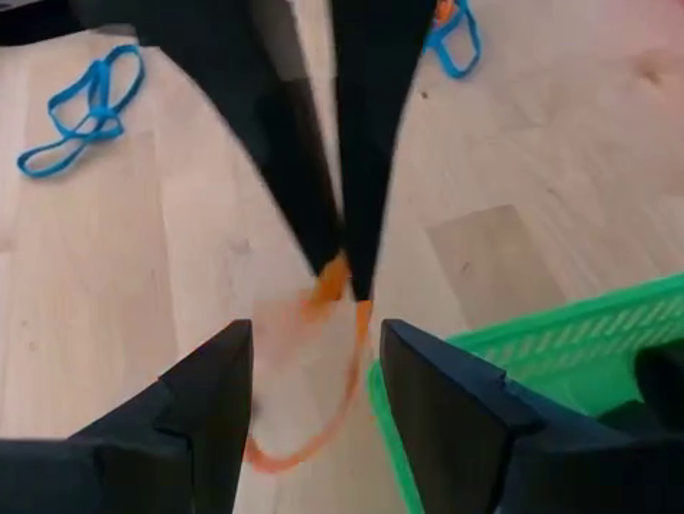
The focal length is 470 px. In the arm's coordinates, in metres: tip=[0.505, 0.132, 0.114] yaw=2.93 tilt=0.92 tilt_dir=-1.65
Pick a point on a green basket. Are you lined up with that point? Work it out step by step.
Green basket: at (562, 348)
Where the gripper would land, going straight down: (348, 444)
Offset right in the picture ≈ 0.086 m
Offset up in the picture ≈ 0.026 m
Picture right, in the arm's axes = (cos(yaw), sin(yaw)) = (cos(2.93), sin(2.93)) = (-0.978, 0.210)
Picture up, in the arm's axes = (-sin(yaw), cos(yaw)) = (-0.210, -0.978)
Move = offset right × picture right + offset up × picture up = 0.086 × (-0.978, 0.210) + 0.026 × (-0.210, -0.978) = (-0.090, -0.007) m
Target = tip + move = (0.505, 0.132) + (-0.090, -0.007) = (0.415, 0.125) m
Distance to move = √((-0.090)² + (-0.007)²) = 0.090 m
Lined up (within 0.02 m)? 0.090 ≥ 0.02, so no
